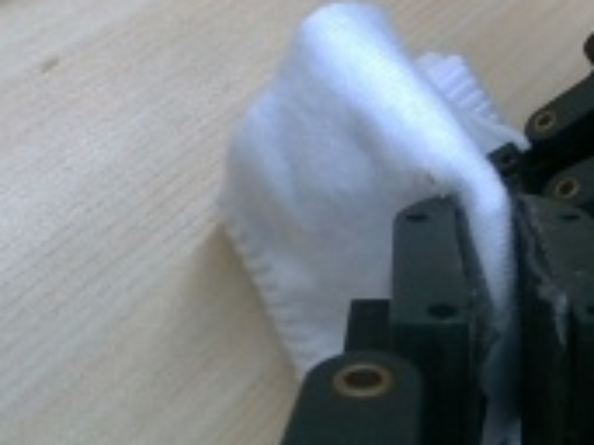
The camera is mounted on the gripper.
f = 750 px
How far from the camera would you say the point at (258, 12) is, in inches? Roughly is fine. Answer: 8 inches.
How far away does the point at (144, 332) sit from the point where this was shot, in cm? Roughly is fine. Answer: 16 centimetres.
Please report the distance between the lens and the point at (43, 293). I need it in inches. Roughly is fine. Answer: 6 inches.
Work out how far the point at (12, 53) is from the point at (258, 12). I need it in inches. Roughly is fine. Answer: 2 inches.
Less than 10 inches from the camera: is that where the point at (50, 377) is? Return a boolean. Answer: True
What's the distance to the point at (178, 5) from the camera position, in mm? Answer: 186 millimetres.
